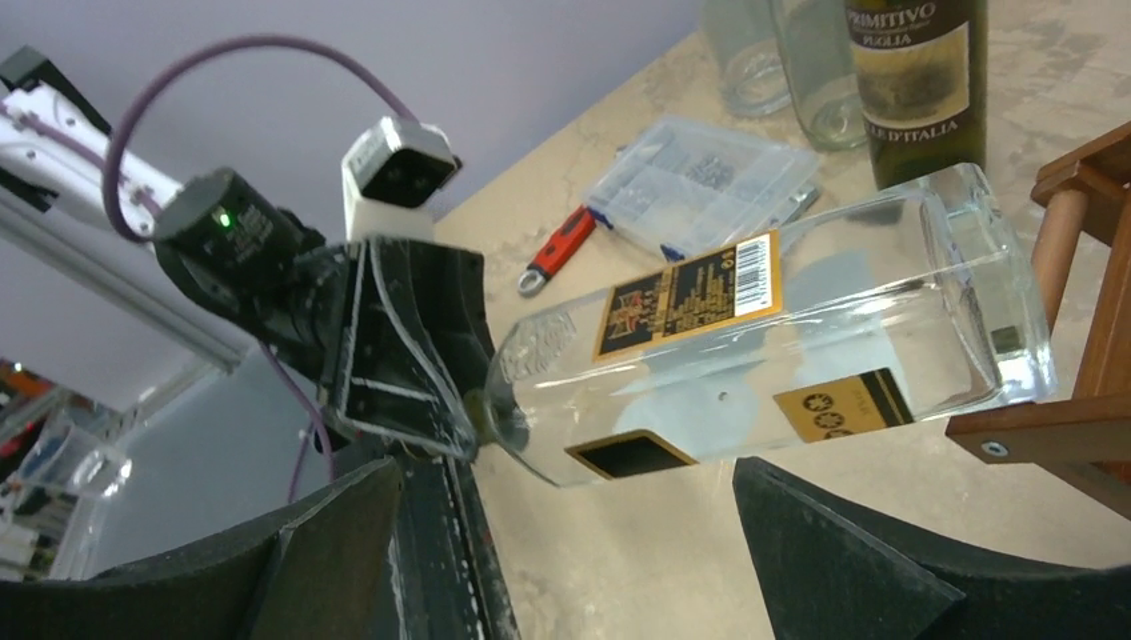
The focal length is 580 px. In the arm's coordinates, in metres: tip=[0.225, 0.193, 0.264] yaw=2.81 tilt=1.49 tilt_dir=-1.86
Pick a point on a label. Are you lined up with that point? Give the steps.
Label: pixel (854, 406)
Going straight down, the gripper lands: below the image
Error right in the image ≈ 0.072 m
Error up in the image ≈ 0.035 m
Image right, in the arm's axes = (cos(yaw), sin(yaw)) = (cos(2.81), sin(2.81)) = (-0.946, 0.326)
Image up, in the arm's axes = (-sin(yaw), cos(yaw)) = (-0.326, -0.946)
Move = error right * image right + error up * image up = 0.072 * (-0.946, 0.326) + 0.035 * (-0.326, -0.946) = (-0.080, -0.010) m
Target = tip + move = (0.225, 0.193) + (-0.080, -0.010) = (0.145, 0.183) m
Distance to move = sqrt((-0.080)^2 + (-0.010)^2) = 0.081 m
Lined up (within 0.02 m)? 0.081 >= 0.02, so no
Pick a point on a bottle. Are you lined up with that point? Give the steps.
Bottle: pixel (916, 36)
Going straight down, the gripper lands: below the image
Error right in the image ≈ 0.183 m
Error up in the image ≈ 0.277 m
Image right, in the arm's axes = (cos(yaw), sin(yaw)) = (cos(2.81), sin(2.81)) = (-0.946, 0.326)
Image up, in the arm's axes = (-sin(yaw), cos(yaw)) = (-0.326, -0.946)
Move = error right * image right + error up * image up = 0.183 * (-0.946, 0.326) + 0.277 * (-0.326, -0.946) = (-0.263, -0.202) m
Target = tip + move = (0.225, 0.193) + (-0.263, -0.202) = (-0.038, -0.009) m
Distance to move = sqrt((-0.263)^2 + (-0.202)^2) = 0.332 m
Lined up (within 0.02 m)? 0.332 >= 0.02, so no
